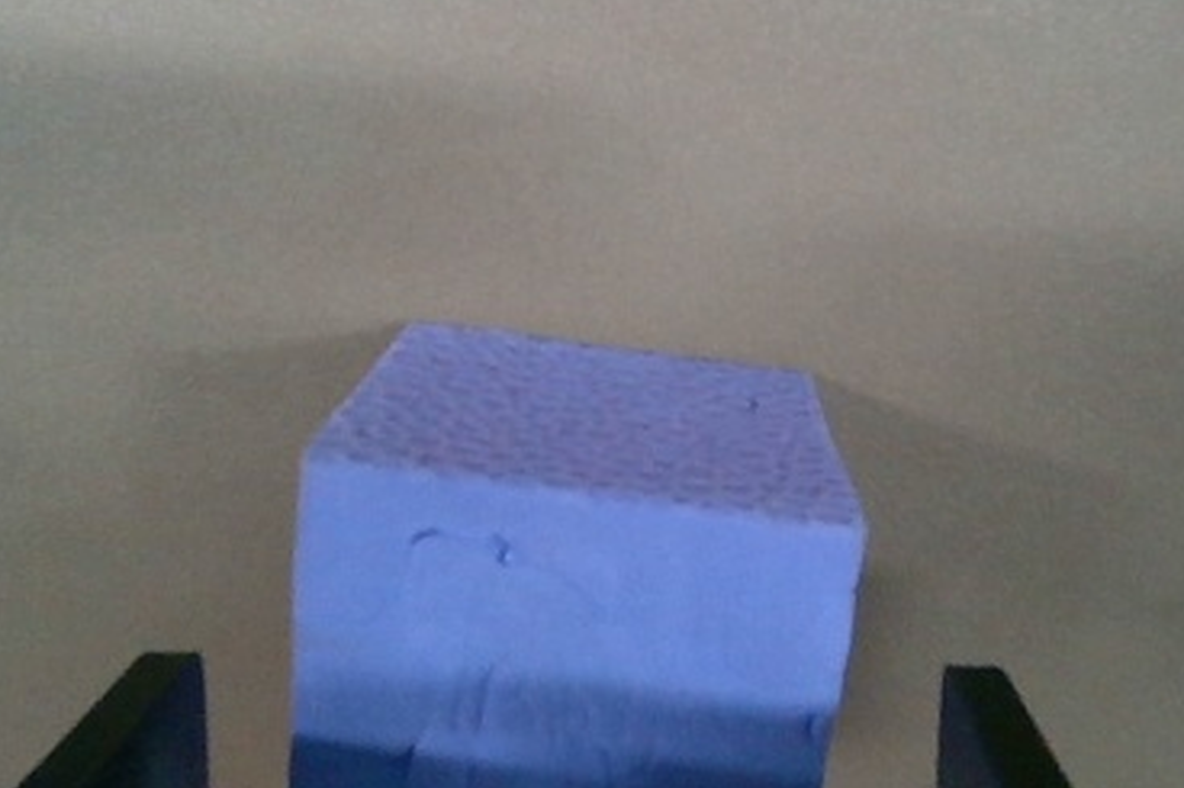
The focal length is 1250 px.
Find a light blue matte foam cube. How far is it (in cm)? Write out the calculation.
Location: (574, 580)
Edges: (296, 648), (834, 699)
Apparent span = √((834 - 296)² + (699 - 648)²) = 540 px
True span ≈ 5.5 cm
Distance = focal length × true span / apparent span = 1250 × 5.5 / 540 = 12.7 cm
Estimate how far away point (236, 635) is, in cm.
18.9
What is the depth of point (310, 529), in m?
0.124
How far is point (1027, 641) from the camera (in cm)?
18.6
